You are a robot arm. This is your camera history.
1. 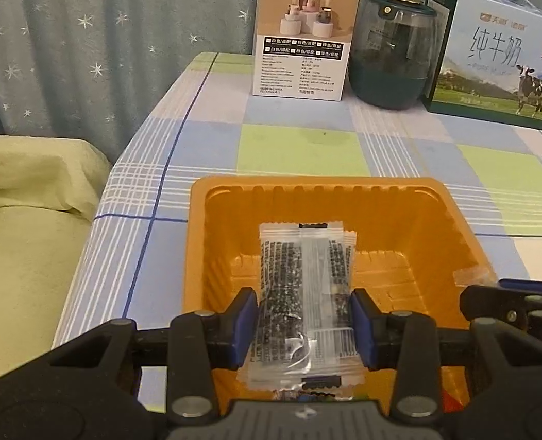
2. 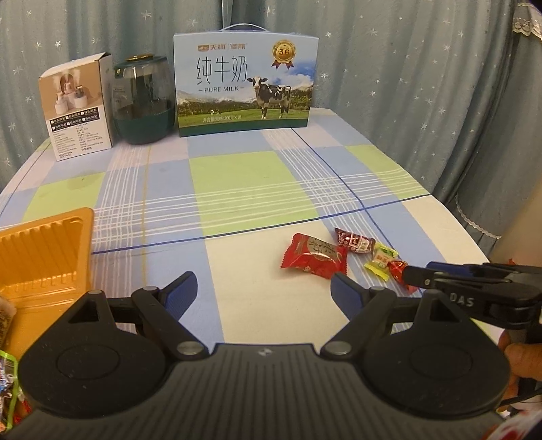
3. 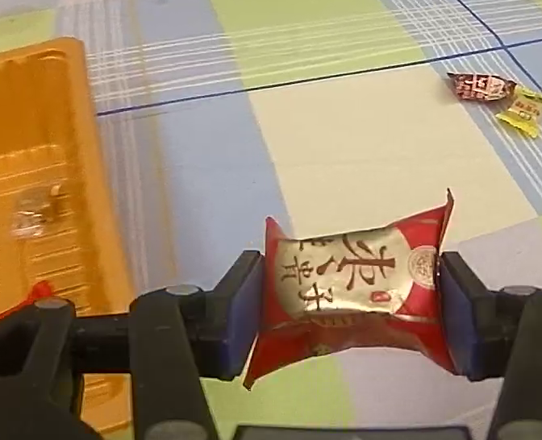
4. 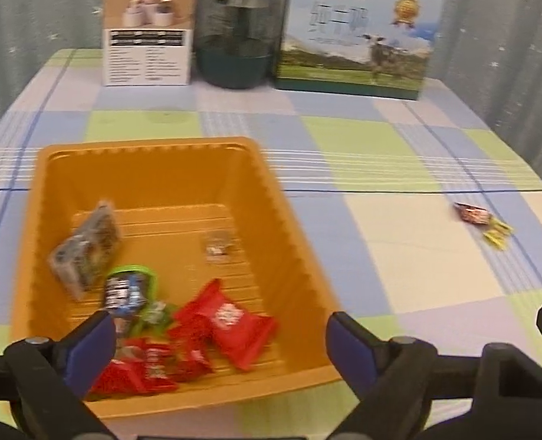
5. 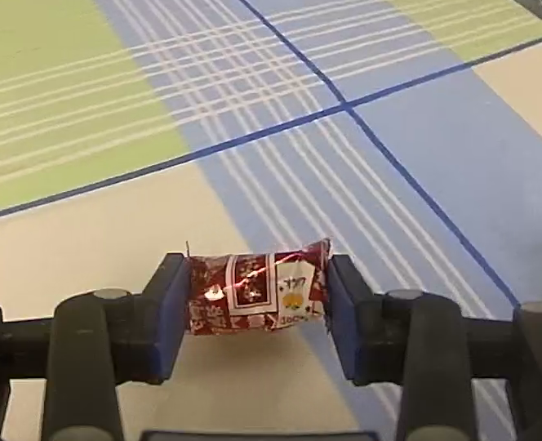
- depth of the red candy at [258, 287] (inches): 5.9
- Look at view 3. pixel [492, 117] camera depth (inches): 16.1
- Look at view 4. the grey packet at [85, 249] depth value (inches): 12.8
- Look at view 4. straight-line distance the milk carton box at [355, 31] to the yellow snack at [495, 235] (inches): 15.3
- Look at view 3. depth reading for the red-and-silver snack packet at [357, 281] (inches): 5.7
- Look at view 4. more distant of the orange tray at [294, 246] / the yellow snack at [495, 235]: yellow snack
